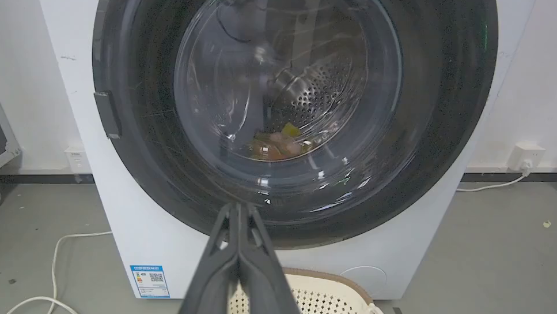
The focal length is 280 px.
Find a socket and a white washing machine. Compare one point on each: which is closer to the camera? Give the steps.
Socket: pixel (527, 150), depth ≈ 98.0 cm
White washing machine: pixel (292, 103), depth ≈ 43.6 cm
Compare the depths: 43.6 < 98.0
Answer: white washing machine
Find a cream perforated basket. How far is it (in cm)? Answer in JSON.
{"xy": [340, 312], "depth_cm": 56.4}
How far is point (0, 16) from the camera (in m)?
0.814
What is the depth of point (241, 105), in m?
0.438
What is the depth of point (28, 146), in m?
1.066
